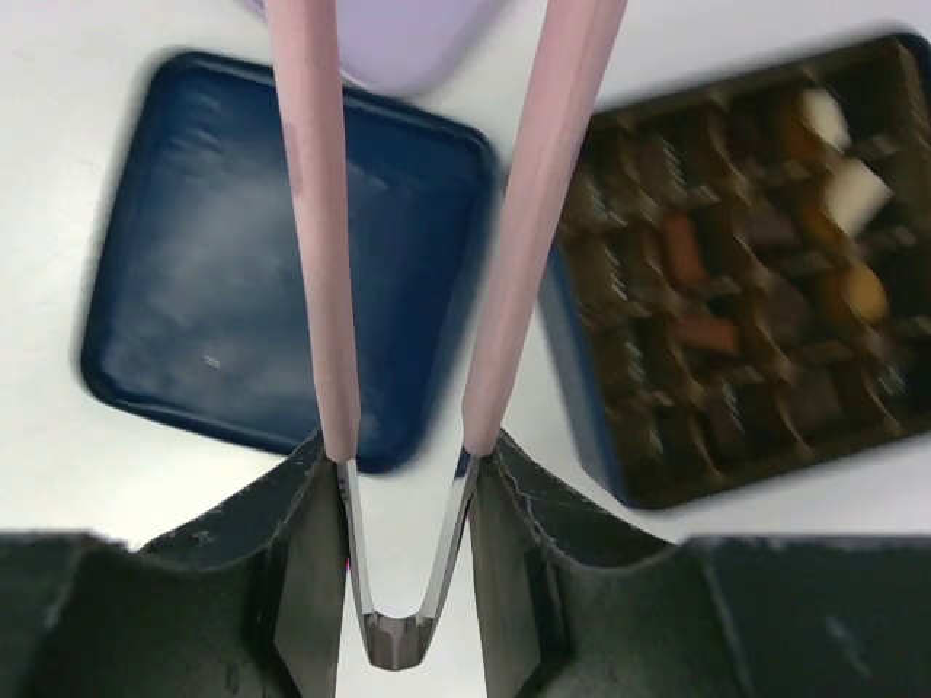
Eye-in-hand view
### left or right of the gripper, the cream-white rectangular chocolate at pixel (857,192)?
Right.

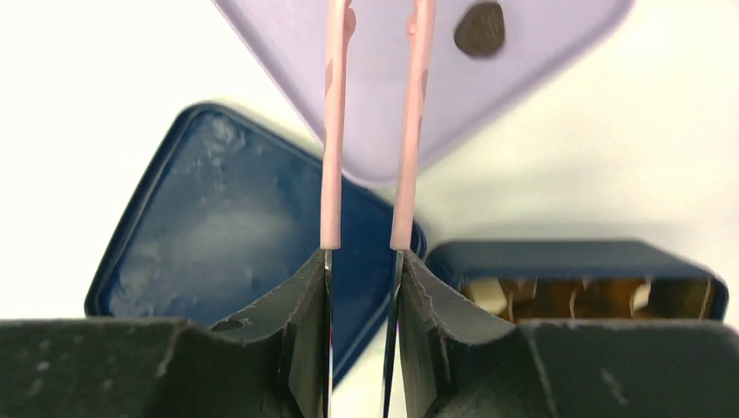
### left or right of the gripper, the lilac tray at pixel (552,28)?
Right.

